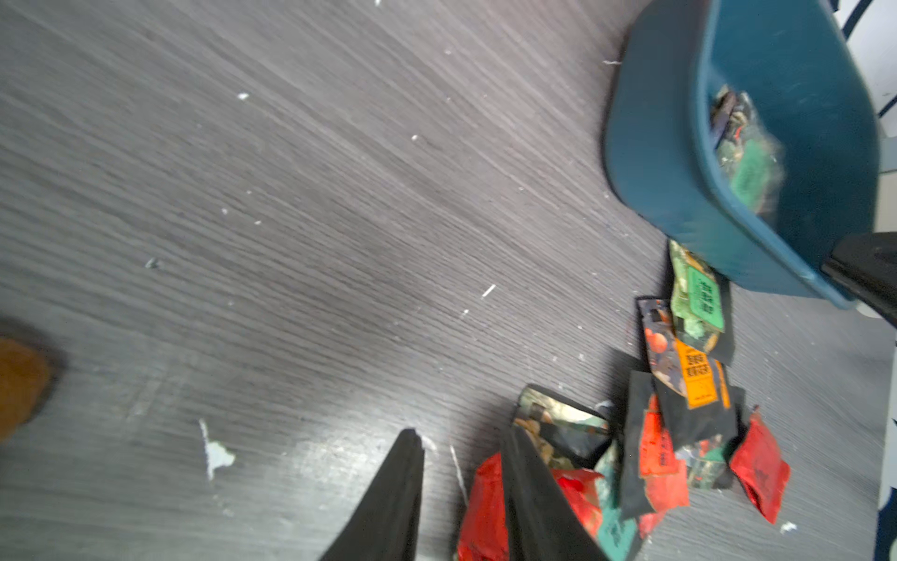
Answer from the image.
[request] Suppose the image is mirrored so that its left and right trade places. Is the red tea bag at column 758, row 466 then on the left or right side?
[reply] left
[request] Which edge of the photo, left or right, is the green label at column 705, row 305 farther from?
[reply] left
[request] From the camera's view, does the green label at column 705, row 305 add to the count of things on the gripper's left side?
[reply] no
